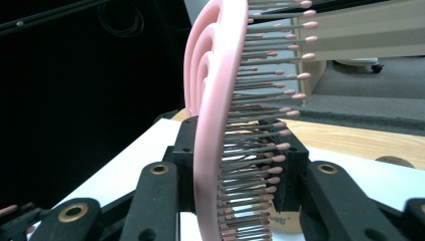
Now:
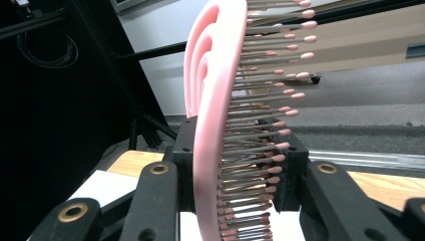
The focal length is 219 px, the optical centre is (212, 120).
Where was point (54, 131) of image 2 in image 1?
[118, 92]
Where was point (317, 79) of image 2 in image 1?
[378, 68]
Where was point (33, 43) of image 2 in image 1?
[109, 13]
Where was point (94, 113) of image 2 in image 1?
[151, 82]
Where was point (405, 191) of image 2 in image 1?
out of view
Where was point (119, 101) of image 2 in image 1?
[173, 73]
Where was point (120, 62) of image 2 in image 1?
[178, 35]
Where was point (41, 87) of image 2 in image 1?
[112, 53]
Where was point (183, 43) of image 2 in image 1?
hidden
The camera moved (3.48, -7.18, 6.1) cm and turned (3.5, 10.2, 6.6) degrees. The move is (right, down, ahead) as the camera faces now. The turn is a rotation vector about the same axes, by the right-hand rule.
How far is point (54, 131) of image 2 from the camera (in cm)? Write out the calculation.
In image 1: (118, 92)
Lens distortion: small
Without the rotation = (118, 92) rotated by (-3.5, -10.2, -6.6) degrees = (66, 118)
Shift in y = 118 - 131 = -13 px
Pixels from centre = 118 - 120 = -2 px
Depth = (focal length * move down - pixels from centre * move ahead) / shift = (219 * (-7.18) - (-2) * 6.1) / (-13) = (-1572.42 - (-12.2)) / (-13) = -1560.22 / (-13) = 120.0 cm
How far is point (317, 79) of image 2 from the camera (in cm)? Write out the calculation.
In image 1: (378, 68)
Lens distortion: small
Without the rotation = (378, 68) rotated by (-3.5, -10.2, -6.6) degrees = (316, 72)
Shift in y = 72 - 79 = -7 px, too small to triangulate
Estimated depth ≈ 169.9 cm
